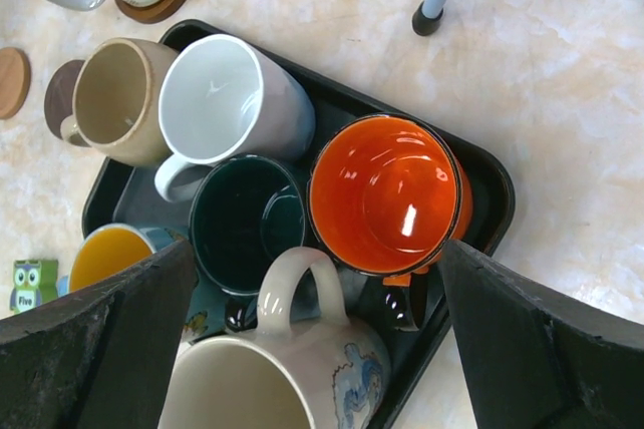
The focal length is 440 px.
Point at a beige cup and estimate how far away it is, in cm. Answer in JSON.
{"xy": [111, 123], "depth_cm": 34.6}
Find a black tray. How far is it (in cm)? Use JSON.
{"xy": [123, 185], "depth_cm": 43.3}
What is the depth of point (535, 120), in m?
0.29
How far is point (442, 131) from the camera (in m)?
0.30
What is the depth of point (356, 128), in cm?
24.8
